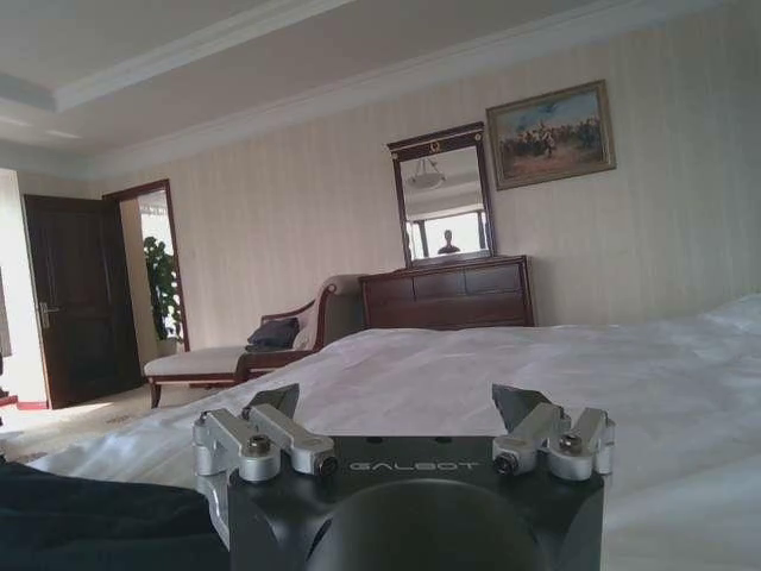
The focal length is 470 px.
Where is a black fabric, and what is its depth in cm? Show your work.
Position in the image: (276, 336)
Endpoints: (249, 337), (297, 332)
Size in pixels = √((297 − 249)² + (337 − 332)²) = 48 px
True size ≈ 39.4 cm
Depth = focal length × true size / size in pixels = 470 × 39.4 / 48 = 385.8 cm
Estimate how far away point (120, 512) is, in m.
0.405
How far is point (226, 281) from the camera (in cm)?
443.1
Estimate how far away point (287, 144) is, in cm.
409.4
